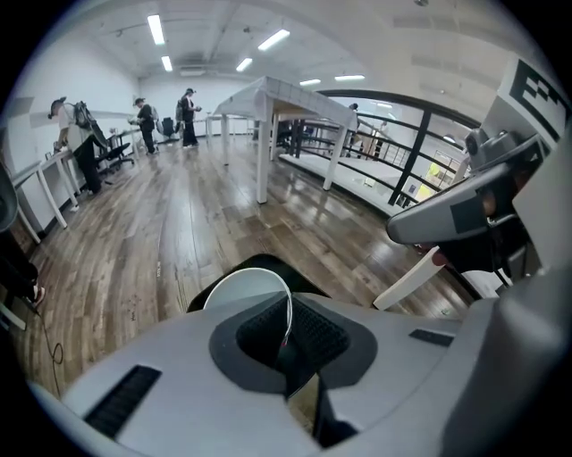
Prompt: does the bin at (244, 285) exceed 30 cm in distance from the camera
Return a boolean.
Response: False

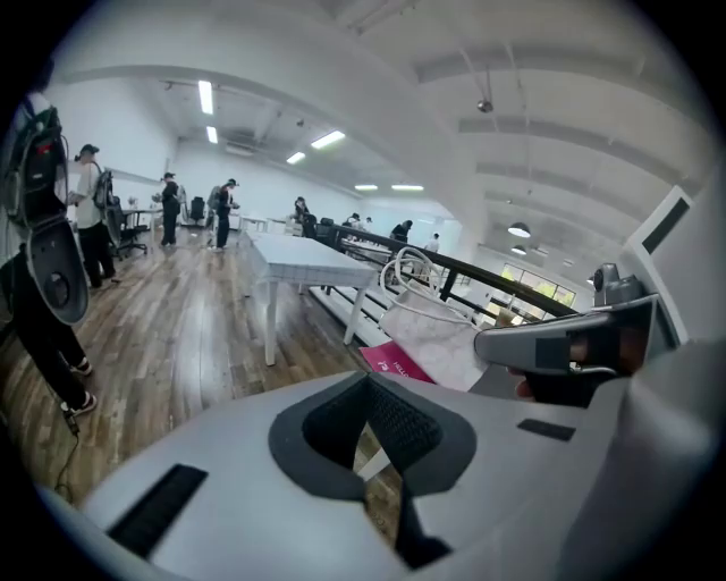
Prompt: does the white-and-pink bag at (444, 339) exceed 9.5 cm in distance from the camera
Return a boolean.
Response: True

